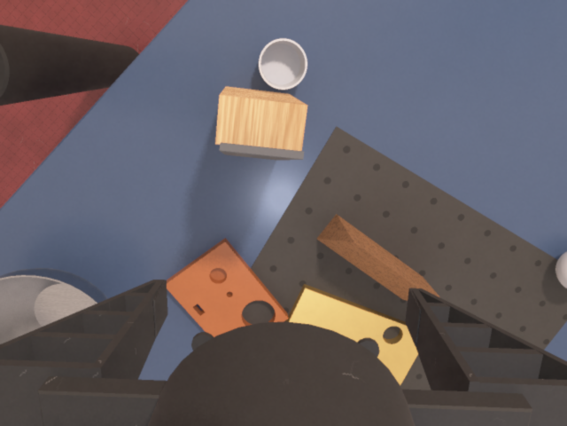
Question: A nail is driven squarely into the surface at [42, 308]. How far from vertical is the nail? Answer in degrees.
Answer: 0°.

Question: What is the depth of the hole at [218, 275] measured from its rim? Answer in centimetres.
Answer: 1 centimetre.

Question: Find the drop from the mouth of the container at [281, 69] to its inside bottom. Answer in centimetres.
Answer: 3 centimetres.

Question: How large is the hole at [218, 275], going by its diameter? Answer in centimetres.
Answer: 2 centimetres.

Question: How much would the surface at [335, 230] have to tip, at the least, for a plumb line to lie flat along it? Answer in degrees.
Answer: 0°.

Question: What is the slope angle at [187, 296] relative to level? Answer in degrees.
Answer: 0°.

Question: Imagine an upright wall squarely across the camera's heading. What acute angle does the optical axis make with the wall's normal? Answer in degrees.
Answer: 73°.

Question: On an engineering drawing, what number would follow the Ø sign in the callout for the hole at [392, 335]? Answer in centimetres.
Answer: 3 centimetres.

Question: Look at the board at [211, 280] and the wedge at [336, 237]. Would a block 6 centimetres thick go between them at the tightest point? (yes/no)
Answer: Yes.

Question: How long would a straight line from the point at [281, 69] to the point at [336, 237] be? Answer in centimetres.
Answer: 20 centimetres.

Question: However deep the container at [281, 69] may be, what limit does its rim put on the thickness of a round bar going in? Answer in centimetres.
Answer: 5 centimetres.

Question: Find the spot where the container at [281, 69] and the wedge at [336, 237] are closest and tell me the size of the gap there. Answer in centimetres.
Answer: 16 centimetres.

